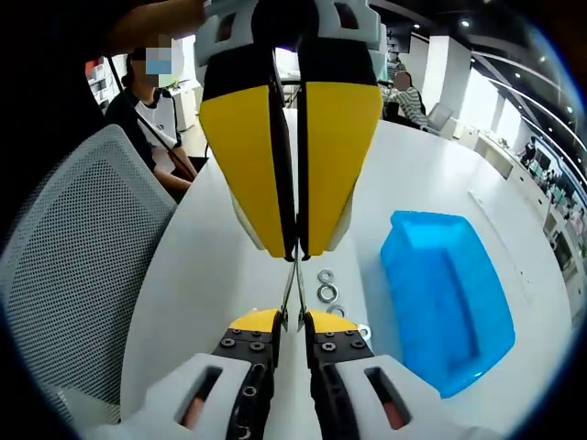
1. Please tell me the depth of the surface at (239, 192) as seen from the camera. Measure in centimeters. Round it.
5
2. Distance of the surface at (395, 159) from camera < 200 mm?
nope
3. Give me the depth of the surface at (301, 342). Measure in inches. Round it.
5
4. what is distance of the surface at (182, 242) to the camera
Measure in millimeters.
194
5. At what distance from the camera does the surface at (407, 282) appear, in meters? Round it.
0.13
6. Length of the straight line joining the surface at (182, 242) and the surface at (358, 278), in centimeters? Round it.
19
